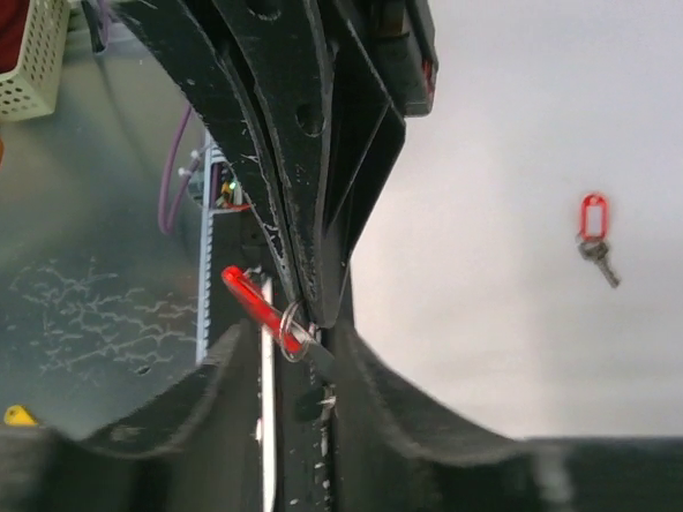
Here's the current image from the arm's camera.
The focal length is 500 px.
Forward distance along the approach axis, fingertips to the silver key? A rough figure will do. Looks like 245mm.
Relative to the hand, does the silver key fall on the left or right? Right for the silver key.
